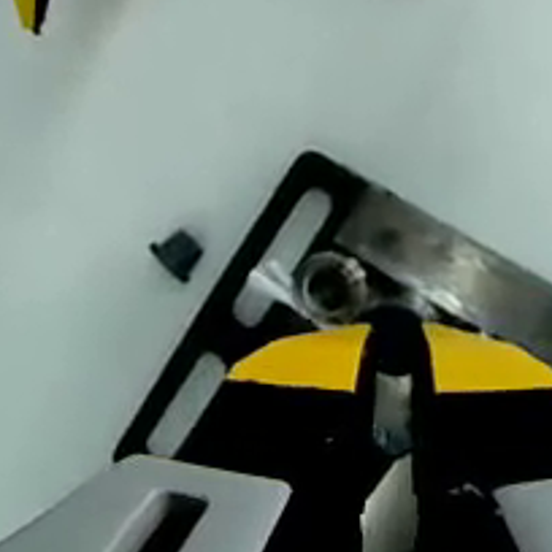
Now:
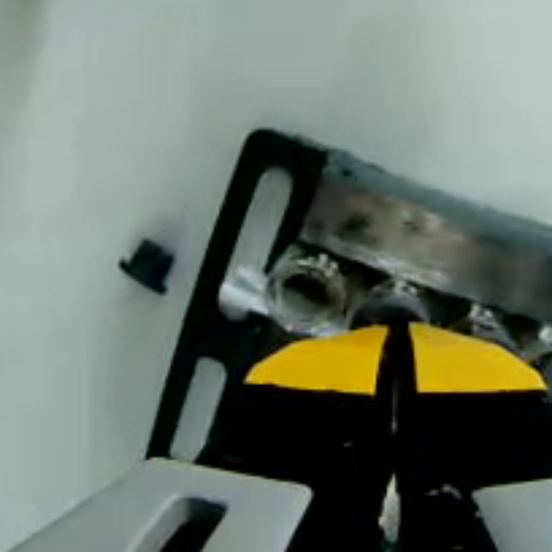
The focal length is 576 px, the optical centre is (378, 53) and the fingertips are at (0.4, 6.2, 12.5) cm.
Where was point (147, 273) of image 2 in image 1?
[175, 260]
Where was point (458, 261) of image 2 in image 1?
[474, 288]
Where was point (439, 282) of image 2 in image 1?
[453, 305]
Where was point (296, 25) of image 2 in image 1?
[358, 63]
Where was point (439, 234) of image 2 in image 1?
[461, 261]
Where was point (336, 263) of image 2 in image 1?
[364, 270]
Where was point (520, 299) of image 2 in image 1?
[526, 333]
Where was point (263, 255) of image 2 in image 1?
[295, 258]
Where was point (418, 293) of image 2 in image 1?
[433, 310]
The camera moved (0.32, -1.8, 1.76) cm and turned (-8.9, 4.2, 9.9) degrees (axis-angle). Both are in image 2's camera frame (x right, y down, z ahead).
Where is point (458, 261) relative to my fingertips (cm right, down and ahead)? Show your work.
In image 1: (474, 288)
Lens distortion: large, but it has little effect on this depth
Without the rotation = (474, 288) rotated by (8.9, -4.2, -9.9) degrees = (457, 173)
Parallax in y = 173 - 261 = -88 px
Pixels from centre = 173 - 53 = 120 px
Depth = (focal length * move down - pixels from centre * move ahead) / parallax = (576 * (-1.8) - 120 * 1.76) / (-88) = (-1036.8 - 211.2) / (-88) = -1248 / (-88) = 14.2 cm
Right of the camera ~ 2.1 cm
Down from the camera ~ 5.4 cm
From the fingertips = (right, down, depth) - fingertips = (2.1, 5.4, 14.2) - (0.4, 6.2, 12.5) = (1.7, -0.8, 1.7) cm
Between the fingers? no
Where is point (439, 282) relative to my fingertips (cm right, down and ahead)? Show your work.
In image 1: (453, 305)
Lens distortion: large, but it has little effect on this depth
Without the rotation = (453, 305) rotated by (8.9, -4.2, -9.9) degrees = (440, 191)
Parallax in y = 191 - 282 = -91 px
Pixels from centre = 191 - 53 = 138 px
Depth = (focal length * move down - pixels from centre * move ahead) / parallax = (576 * (-1.8) - 138 * 1.76) / (-91) = (-1036.8 - 242.88) / (-91) = -1279.68 / (-91) = 14.1 cm
Right of the camera ~ 1.6 cm
Down from the camera ~ 6.0 cm
From the fingertips = (right, down, depth) - fingertips = (1.6, 6.0, 14.1) - (0.4, 6.2, 12.5) = (1.2, -0.2, 1.6) cm
Between the fingers? no
